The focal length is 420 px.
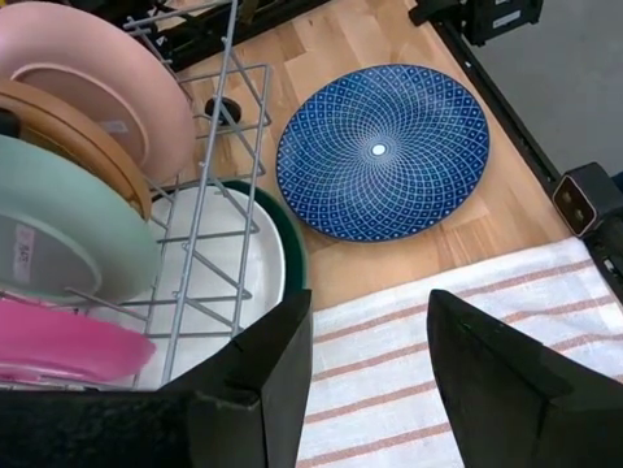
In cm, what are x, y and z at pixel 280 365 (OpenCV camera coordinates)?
(-0.5, 2.1, 6.7)

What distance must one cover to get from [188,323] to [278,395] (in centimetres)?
36.6

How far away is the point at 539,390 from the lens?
0.191ft

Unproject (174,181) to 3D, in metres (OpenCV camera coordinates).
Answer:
(-0.166, -0.064, 0.513)

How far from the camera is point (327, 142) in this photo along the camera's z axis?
0.460m

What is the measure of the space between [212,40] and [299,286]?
41.0 centimetres

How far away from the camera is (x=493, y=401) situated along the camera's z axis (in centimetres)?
7.0

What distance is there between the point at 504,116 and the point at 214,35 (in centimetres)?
40.6

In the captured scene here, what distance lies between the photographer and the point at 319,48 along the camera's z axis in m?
0.550

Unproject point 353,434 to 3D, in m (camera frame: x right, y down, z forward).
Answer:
(0.034, 0.162, 0.336)

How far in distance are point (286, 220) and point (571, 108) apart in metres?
1.137

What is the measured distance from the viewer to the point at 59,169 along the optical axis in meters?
0.258

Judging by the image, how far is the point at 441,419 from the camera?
0.323 m

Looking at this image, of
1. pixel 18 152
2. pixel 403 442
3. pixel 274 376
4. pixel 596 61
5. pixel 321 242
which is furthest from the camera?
pixel 596 61

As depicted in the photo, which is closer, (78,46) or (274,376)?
(274,376)

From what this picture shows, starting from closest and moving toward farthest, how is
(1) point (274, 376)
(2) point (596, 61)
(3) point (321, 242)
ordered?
(1) point (274, 376)
(3) point (321, 242)
(2) point (596, 61)

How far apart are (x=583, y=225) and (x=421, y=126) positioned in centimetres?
18.0

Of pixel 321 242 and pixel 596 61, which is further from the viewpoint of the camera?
pixel 596 61

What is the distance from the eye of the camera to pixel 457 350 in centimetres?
8.4

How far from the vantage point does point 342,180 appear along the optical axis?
0.434 m

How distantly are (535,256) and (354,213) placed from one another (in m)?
0.165

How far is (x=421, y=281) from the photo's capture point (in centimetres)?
37.7

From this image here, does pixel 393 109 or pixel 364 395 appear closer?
pixel 364 395
